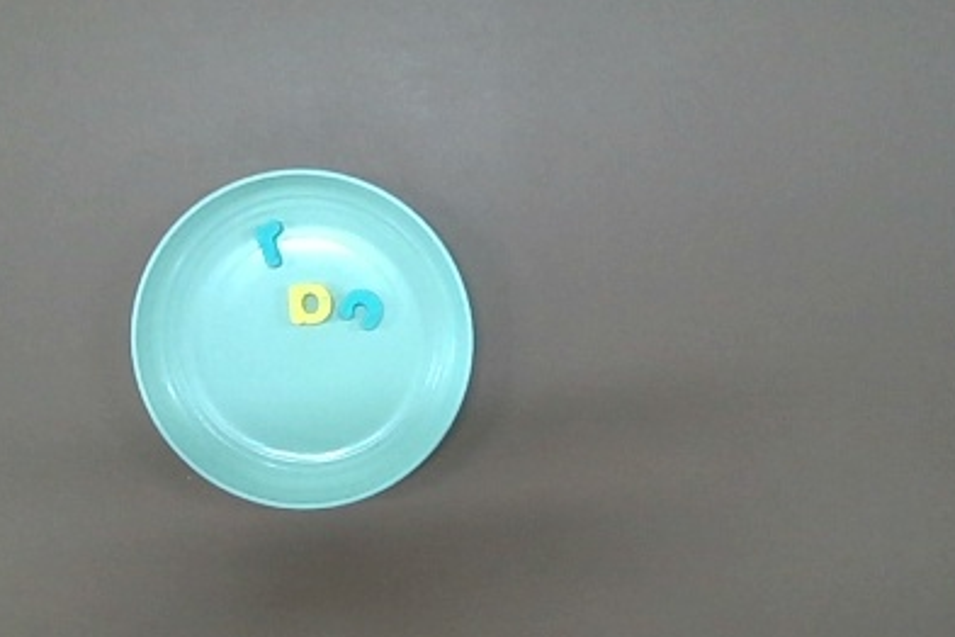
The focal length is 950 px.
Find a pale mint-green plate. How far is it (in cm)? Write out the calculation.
Position in the image: (224, 429)
Edges: (132, 340), (475, 340)
Span in the image = 475 − 132 = 343 px
Actual span ≈ 19.9 cm
Distance = focal length × actual span / span in the image = 950 × 19.9 / 343 = 55.1 cm
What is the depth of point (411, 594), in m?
0.59
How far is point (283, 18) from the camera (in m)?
0.55
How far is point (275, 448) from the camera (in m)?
0.57
